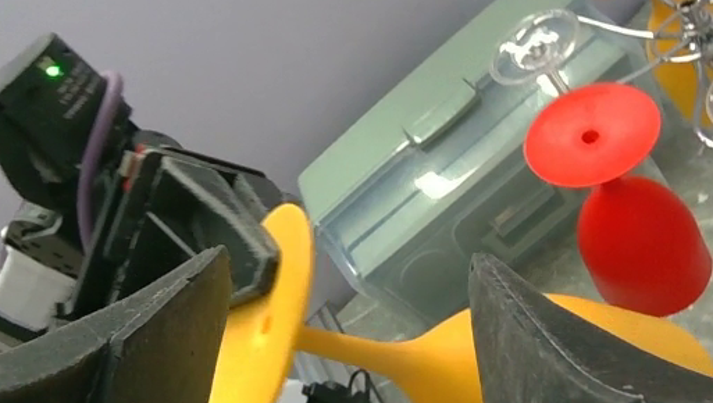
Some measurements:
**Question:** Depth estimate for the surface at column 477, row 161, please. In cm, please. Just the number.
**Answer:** 66.5

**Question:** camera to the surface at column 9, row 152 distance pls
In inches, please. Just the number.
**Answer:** 12.2

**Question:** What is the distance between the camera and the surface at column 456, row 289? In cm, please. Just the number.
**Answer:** 73.5

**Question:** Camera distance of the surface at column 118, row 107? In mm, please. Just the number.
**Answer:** 311

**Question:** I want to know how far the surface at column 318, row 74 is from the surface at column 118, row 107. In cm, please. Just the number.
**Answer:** 53.7

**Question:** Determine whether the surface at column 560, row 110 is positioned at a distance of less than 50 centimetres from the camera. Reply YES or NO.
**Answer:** YES

